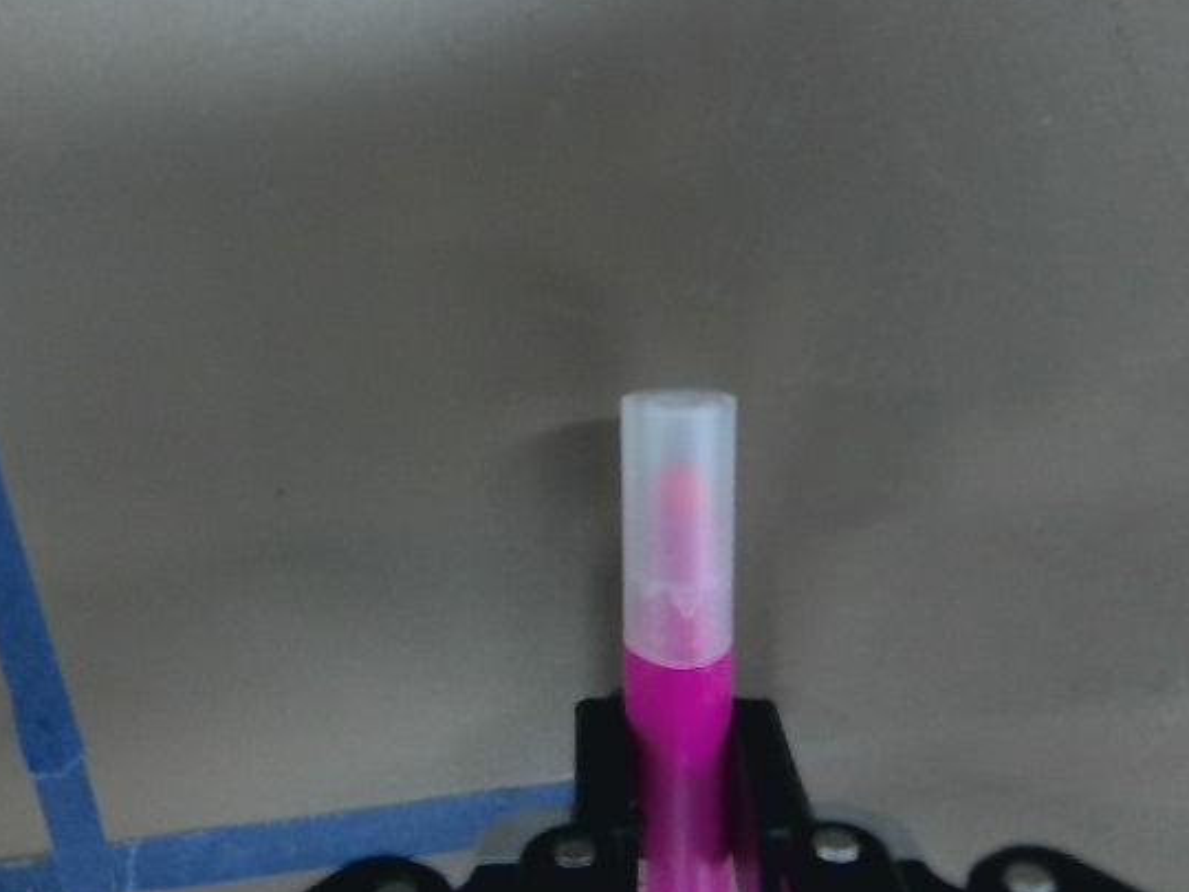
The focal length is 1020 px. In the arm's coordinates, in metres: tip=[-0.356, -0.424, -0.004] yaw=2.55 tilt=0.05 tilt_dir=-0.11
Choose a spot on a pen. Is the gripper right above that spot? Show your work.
Pen: pixel (674, 434)
Going straight down, the gripper lands at: (675, 762)
Error right in the picture ≈ 0.000 m
Error up in the picture ≈ 0.054 m
Picture right, in the arm's axes = (cos(yaw), sin(yaw)) = (cos(2.55), sin(2.55)) = (-0.830, 0.558)
Picture up, in the arm's axes = (-sin(yaw), cos(yaw)) = (-0.558, -0.830)
Move = error right × picture right + error up × picture up = 0.000 × (-0.830, 0.558) + 0.054 × (-0.558, -0.830) = (-0.030, -0.045) m
Goal = tip + move = (-0.356, -0.424) + (-0.030, -0.045) = (-0.386, -0.469) m
Length of the move = √((-0.030)² + (-0.045)²) = 0.054 m
Lined up (within 0.02 m)? 0.054 ≥ 0.02, so no
